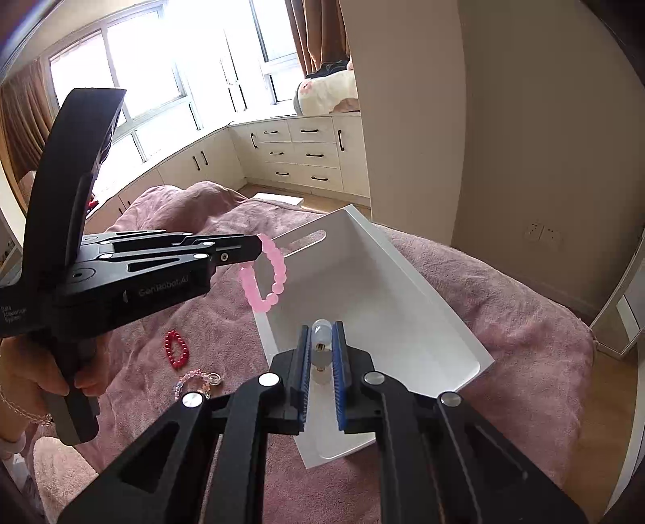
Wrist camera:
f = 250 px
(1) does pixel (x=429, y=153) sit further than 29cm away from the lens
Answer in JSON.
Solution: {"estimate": true}
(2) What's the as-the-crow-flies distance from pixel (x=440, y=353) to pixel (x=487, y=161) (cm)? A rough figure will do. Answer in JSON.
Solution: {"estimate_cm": 73}
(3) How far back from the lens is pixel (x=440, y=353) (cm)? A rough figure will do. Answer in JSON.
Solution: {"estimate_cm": 24}
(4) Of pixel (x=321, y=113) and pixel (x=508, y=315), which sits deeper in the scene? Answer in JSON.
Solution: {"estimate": "pixel (x=321, y=113)"}
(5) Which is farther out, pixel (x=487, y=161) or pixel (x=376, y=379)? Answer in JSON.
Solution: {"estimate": "pixel (x=487, y=161)"}
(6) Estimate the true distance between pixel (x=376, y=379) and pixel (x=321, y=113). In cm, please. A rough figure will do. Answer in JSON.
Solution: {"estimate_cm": 142}
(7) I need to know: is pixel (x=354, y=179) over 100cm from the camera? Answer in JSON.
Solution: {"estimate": true}
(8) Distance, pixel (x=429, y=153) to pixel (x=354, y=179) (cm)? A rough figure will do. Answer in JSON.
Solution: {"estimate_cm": 74}
